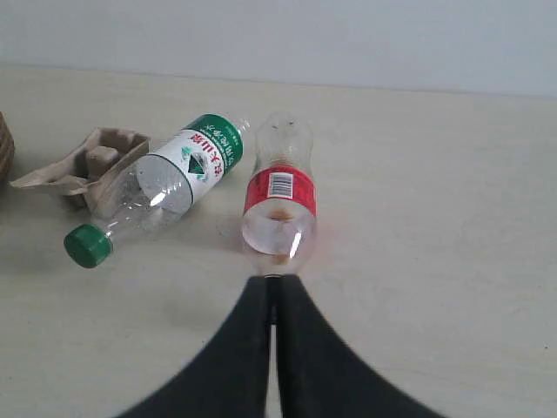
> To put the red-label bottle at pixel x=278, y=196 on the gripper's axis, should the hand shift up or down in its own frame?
down
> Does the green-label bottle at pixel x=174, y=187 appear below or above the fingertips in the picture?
above
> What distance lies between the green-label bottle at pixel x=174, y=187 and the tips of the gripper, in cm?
26.6 centimetres
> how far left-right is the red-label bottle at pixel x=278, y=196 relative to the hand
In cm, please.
right 0.4 centimetres
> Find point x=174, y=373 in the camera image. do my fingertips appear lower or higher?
higher
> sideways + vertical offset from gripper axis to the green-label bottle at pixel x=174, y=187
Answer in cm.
left 8.5 centimetres, then down 5.3 centimetres
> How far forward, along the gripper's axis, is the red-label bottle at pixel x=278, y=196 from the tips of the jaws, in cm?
20.8 centimetres
